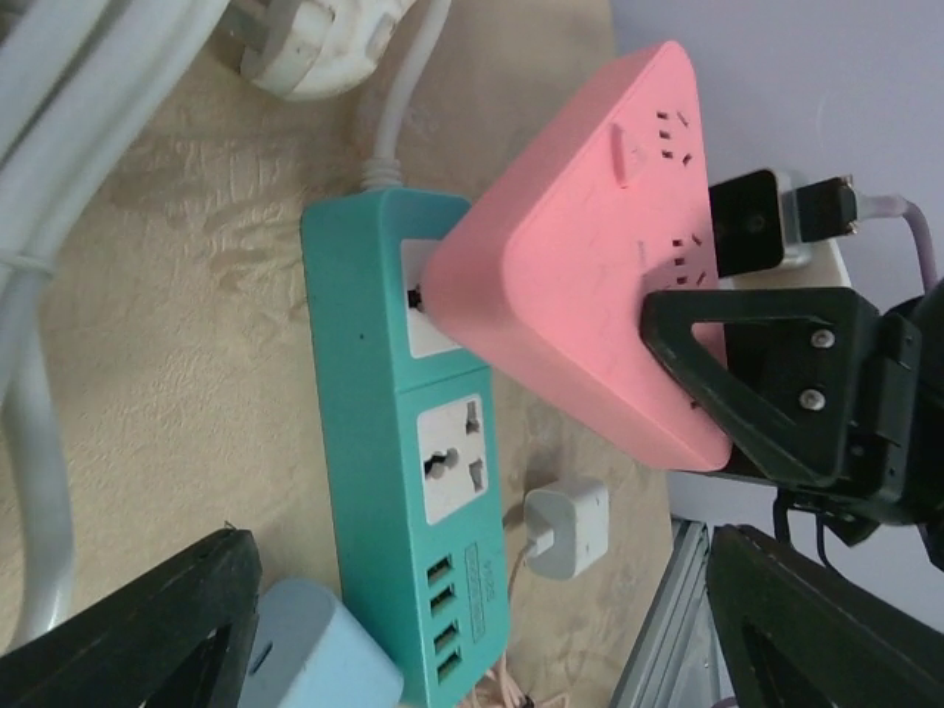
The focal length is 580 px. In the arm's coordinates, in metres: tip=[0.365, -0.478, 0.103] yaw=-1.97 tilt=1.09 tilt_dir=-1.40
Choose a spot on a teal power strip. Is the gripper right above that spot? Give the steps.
Teal power strip: pixel (404, 397)
Where the gripper would land: (193, 507)
Error right in the image ≈ 0.043 m
Error up in the image ≈ 0.026 m
Image right, in the arm's axes = (cos(yaw), sin(yaw)) = (cos(-1.97), sin(-1.97)) = (-0.389, -0.921)
Image up, in the arm's axes = (-sin(yaw), cos(yaw)) = (0.921, -0.389)
Move = error right · image right + error up · image up = 0.043 · (-0.389, -0.921) + 0.026 · (0.921, -0.389) = (0.007, -0.050) m
New position = tip + move = (0.365, -0.478) + (0.007, -0.050) = (0.372, -0.528) m
Distance to move = √(0.007² + (-0.050)²) = 0.050 m
Lined up (within 0.02 m)? 0.050 ≥ 0.02, so no
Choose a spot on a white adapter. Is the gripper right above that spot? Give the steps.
White adapter: pixel (565, 512)
Where the gripper would land: (193, 507)
Error right in the image ≈ 0.168 m
Error up in the image ≈ -0.029 m
Image right, in the arm's axes = (cos(yaw), sin(yaw)) = (cos(-1.97), sin(-1.97)) = (-0.389, -0.921)
Image up, in the arm's axes = (-sin(yaw), cos(yaw)) = (0.921, -0.389)
Move = error right · image right + error up · image up = 0.168 · (-0.389, -0.921) + (-0.029) · (0.921, -0.389) = (-0.092, -0.143) m
New position = tip + move = (0.365, -0.478) + (-0.092, -0.143) = (0.273, -0.621) m
Distance to move = √((-0.092)² + (-0.143)²) = 0.170 m
Lined up (within 0.02 m)? 0.170 ≥ 0.02, so no
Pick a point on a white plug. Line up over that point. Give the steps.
White plug: pixel (319, 47)
Where the gripper would land: (193, 507)
Error right in the image ≈ 0.011 m
Error up in the image ≈ 0.112 m
Image right, in the arm's axes = (cos(yaw), sin(yaw)) = (cos(-1.97), sin(-1.97)) = (-0.389, -0.921)
Image up, in the arm's axes = (-sin(yaw), cos(yaw)) = (0.921, -0.389)
Move = error right · image right + error up · image up = 0.011 · (-0.389, -0.921) + 0.112 · (0.921, -0.389) = (0.099, -0.054) m
New position = tip + move = (0.365, -0.478) + (0.099, -0.054) = (0.464, -0.532) m
Distance to move = √(0.099² + (-0.054)²) = 0.113 m
Lined up before moving (within 0.02 m)? 0.113 ≥ 0.02, so no
